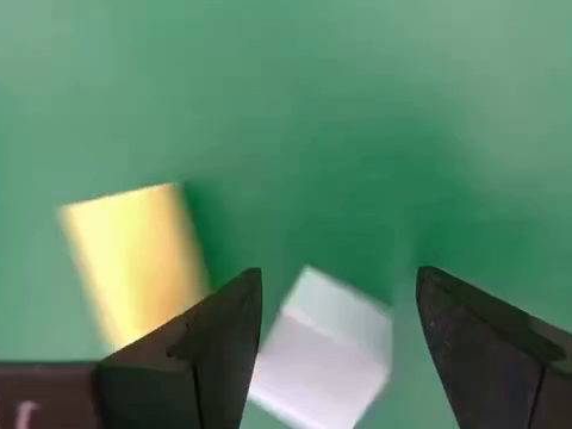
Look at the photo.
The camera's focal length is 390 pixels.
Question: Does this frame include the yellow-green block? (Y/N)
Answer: Y

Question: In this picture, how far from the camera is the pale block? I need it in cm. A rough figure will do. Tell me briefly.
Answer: The estimated depth of the pale block from the camera is 11 cm.

